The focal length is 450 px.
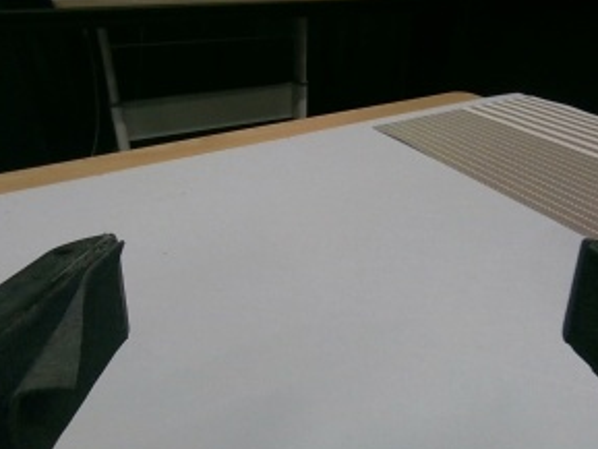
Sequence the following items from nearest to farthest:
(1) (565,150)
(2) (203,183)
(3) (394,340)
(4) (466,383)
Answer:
(4) (466,383) < (3) (394,340) < (2) (203,183) < (1) (565,150)

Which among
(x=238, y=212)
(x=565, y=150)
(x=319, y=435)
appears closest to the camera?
(x=319, y=435)

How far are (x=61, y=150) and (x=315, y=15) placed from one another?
0.952 metres

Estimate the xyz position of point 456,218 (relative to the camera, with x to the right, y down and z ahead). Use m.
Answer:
(0.125, -0.005, 0.357)

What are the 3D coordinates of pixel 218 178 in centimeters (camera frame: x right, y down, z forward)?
(-7.4, -4.2, 41.4)

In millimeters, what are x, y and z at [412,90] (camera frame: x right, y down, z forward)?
(382, -452, 1512)

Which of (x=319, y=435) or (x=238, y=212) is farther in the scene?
(x=238, y=212)

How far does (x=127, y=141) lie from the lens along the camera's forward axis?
1643mm

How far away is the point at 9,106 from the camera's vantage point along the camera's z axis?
1370mm

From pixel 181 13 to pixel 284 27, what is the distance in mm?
673

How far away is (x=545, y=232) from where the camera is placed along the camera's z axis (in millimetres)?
340

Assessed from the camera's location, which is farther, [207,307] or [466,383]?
[207,307]

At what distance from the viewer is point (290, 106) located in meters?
1.893

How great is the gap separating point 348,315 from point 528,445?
108 millimetres

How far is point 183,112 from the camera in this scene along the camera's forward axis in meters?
1.703

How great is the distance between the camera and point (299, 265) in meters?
0.302

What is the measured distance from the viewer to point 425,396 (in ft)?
0.700

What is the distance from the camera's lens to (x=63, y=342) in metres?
0.069

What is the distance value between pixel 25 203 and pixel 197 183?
0.142 metres

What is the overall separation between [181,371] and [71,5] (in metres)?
1.199

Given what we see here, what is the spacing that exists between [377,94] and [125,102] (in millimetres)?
905

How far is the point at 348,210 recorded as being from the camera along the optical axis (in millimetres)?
366
